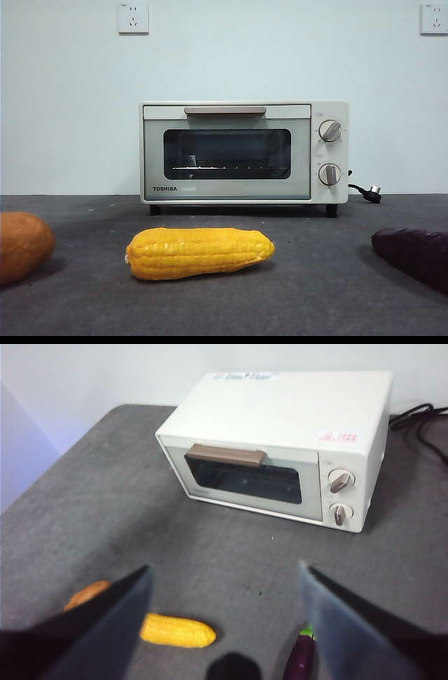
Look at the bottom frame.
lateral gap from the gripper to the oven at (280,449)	3 in to the right
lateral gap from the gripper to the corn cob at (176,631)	3 in to the left
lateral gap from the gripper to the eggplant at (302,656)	4 in to the right
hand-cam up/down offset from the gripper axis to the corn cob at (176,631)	11 in down
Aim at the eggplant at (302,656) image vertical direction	down
